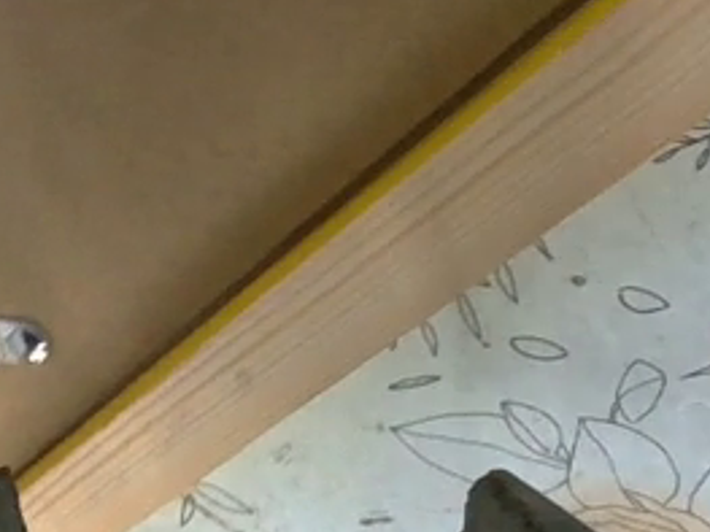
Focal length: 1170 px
What is the direct line distance between the point at <654, 255> and the point at <522, 352>? Use centimetres. -> About 2.3 cm.
Distance of the point at <522, 352> from the lens? Use centimetres. -> It's about 16.2 cm away.
how far between the point at <130, 430> and the point at <90, 338>
Use centimetres. -> Straight line: 1.5 cm.
For this image, is the camera closer to the point at <130, 430> or not, when compared with the point at <14, 495>? Yes or no? -> No
how about the point at <560, 490>, is it farther than 30 cm from the camera
Yes or no? -> No
Range to the point at <654, 255>? Use centimetres. -> Approximately 15.0 cm.
So how far away from us is the point at <93, 206> in this picture? Use centimetres. -> About 15.9 cm.
